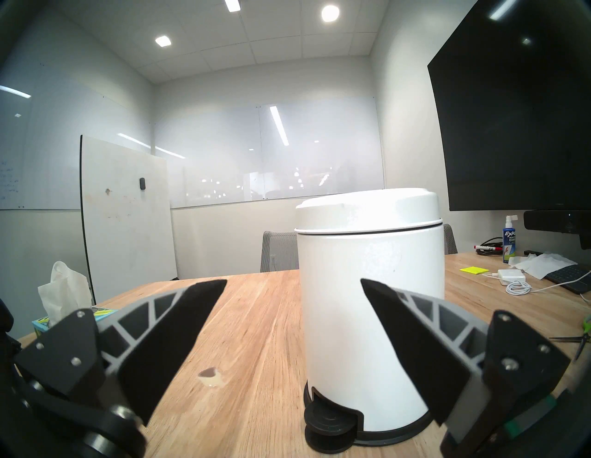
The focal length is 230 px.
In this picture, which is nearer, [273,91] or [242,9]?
[242,9]

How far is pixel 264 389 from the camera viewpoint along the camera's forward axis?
1.002 feet

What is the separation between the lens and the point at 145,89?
270.2cm

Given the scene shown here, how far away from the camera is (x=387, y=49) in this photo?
209.7cm

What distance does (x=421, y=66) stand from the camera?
1547 millimetres

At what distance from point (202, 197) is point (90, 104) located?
63.46 inches

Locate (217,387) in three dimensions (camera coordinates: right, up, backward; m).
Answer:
(-0.114, -0.252, -0.311)

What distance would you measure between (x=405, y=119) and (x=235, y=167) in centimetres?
200.1

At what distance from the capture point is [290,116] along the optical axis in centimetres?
279.6

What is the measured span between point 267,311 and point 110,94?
2976 mm

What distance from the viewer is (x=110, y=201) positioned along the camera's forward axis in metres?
1.824

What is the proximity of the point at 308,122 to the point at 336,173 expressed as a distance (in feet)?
2.429

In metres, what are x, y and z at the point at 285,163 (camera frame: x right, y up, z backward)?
(-0.086, 0.752, -2.809)

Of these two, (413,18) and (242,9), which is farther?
(242,9)

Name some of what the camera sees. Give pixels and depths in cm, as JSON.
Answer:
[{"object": "bin", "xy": [345, 308], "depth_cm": 20.1}]

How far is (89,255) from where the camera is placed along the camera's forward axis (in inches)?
61.62

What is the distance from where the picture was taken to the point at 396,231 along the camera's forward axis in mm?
188
